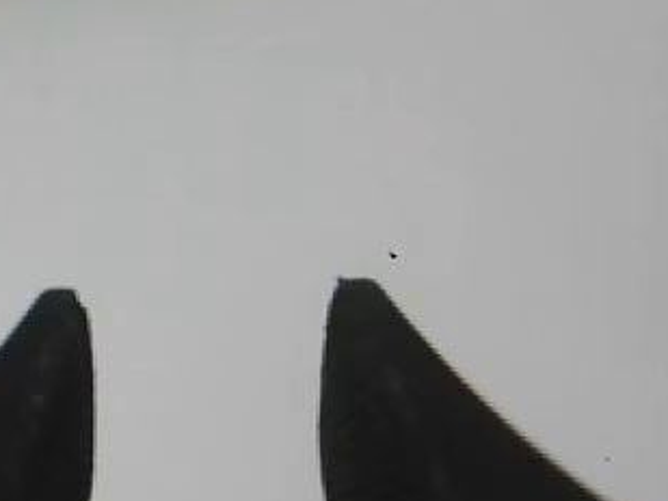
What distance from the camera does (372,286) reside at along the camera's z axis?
1.251ft

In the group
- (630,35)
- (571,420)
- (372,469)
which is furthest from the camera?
(630,35)

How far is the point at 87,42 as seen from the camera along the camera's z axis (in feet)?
1.442

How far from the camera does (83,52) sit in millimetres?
436

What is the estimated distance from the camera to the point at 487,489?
82mm

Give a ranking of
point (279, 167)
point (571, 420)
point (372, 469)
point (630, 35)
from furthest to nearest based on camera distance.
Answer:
1. point (630, 35)
2. point (279, 167)
3. point (571, 420)
4. point (372, 469)

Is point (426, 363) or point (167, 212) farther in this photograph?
point (167, 212)

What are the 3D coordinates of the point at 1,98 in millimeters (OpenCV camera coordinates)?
(-136, -62, 420)

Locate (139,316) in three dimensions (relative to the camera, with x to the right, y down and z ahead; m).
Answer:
(-0.068, 0.023, 0.370)

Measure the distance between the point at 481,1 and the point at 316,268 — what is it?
0.508 feet

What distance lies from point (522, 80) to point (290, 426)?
177mm

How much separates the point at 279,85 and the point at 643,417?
0.601 ft

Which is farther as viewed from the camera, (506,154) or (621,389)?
(506,154)

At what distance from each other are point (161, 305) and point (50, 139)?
3.53 inches

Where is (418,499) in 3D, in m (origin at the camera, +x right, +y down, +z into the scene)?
(0.006, 0.019, 0.084)

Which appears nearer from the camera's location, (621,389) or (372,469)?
(372,469)

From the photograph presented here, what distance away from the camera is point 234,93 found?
0.427 meters

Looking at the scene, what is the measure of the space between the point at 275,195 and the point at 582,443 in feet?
0.446

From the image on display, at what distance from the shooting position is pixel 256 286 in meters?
0.379

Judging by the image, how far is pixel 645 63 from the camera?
0.445m

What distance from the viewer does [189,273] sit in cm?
38.0

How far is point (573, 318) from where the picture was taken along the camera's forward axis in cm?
38.0

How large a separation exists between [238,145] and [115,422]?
12.1 cm
